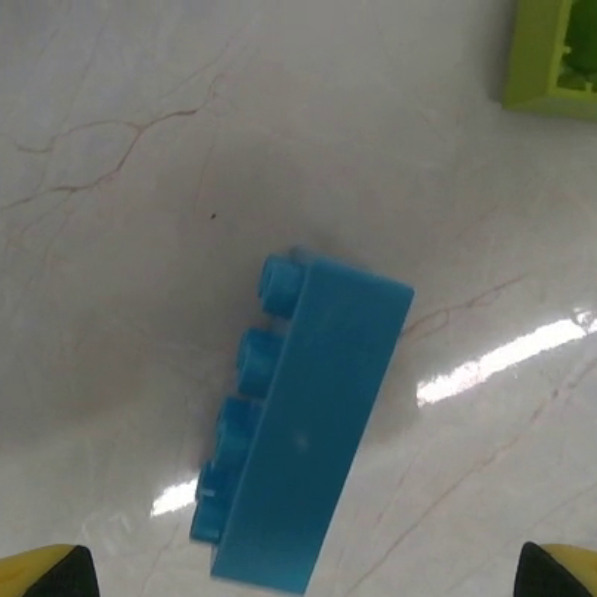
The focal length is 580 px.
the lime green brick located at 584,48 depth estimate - 11 cm
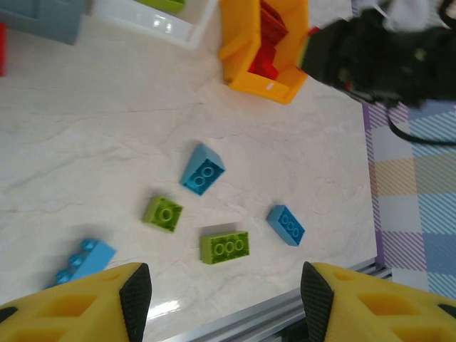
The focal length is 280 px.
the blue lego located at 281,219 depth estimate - 42 cm
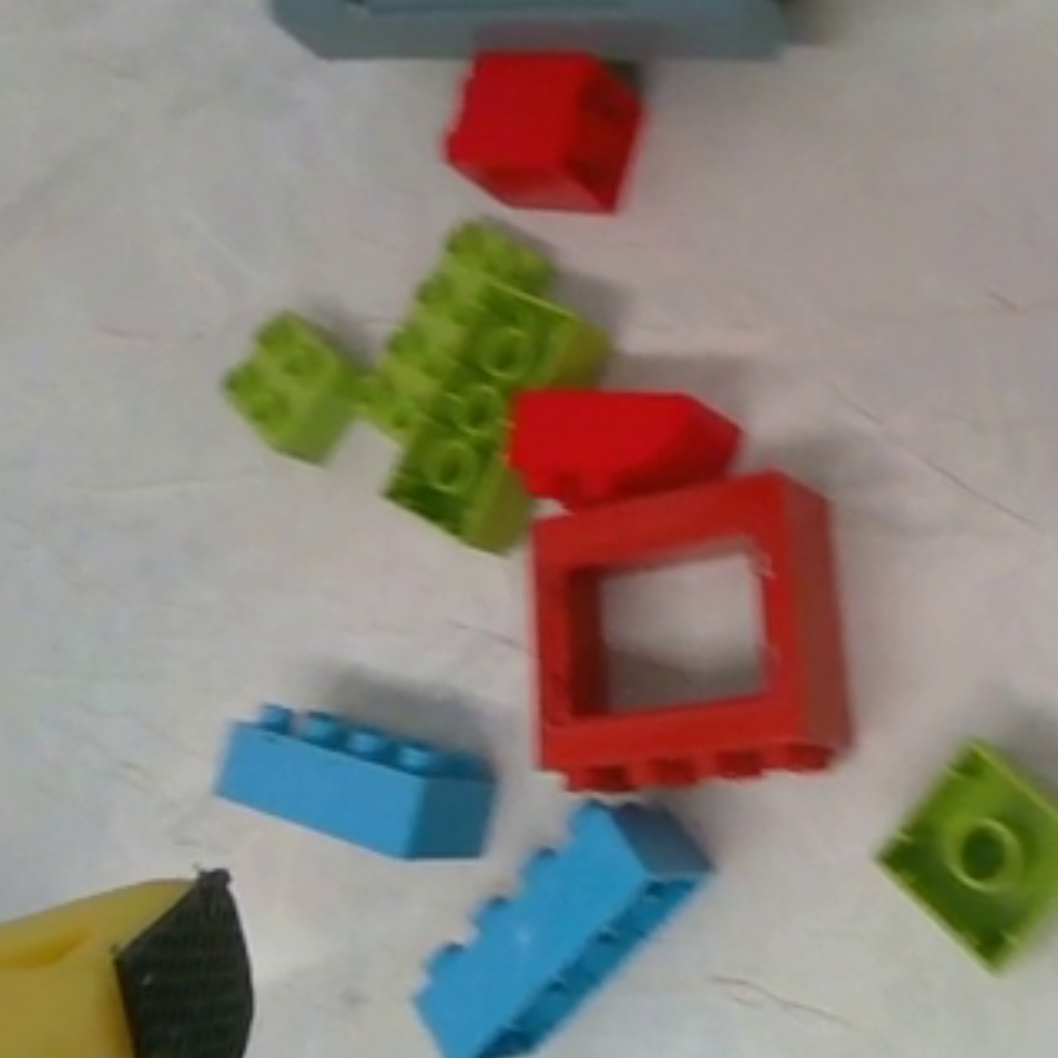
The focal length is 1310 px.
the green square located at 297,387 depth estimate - 37 cm
